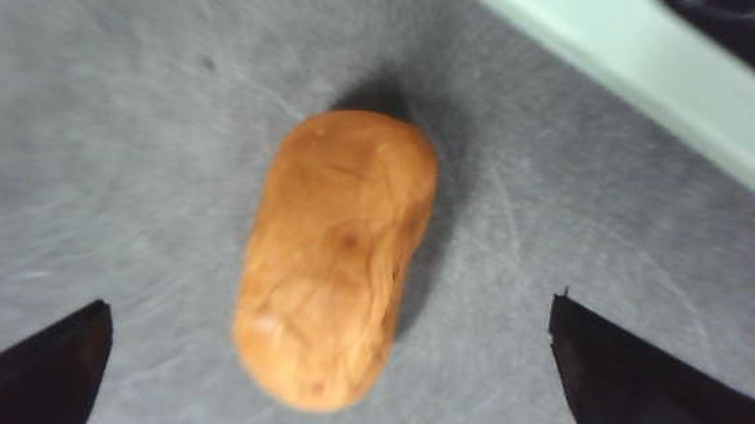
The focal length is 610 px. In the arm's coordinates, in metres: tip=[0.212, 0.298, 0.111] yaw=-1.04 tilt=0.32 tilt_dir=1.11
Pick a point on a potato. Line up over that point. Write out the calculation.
Potato: at (336, 257)
Spot straight below the gripper: (359, 268)
Gap right in the image ≈ -0.007 m
Gap up in the image ≈ 0.003 m
Image right, in the arm's axes = (cos(yaw), sin(yaw)) = (cos(-1.04), sin(-1.04)) = (0.506, -0.862)
Image up, in the arm's axes = (-sin(yaw), cos(yaw)) = (0.862, 0.506)
Move = gap right × image right + gap up × image up = -0.007 × (0.506, -0.862) + 0.003 × (0.862, 0.506) = (-0.001, 0.008) m
Goal = tip + move = (0.212, 0.298) + (-0.001, 0.008) = (0.211, 0.306) m
Length of the move = √((-0.001)² + 0.008²) = 0.008 m
Lined up to begin with (within 0.02 m)? 0.008 < 0.02, so yes
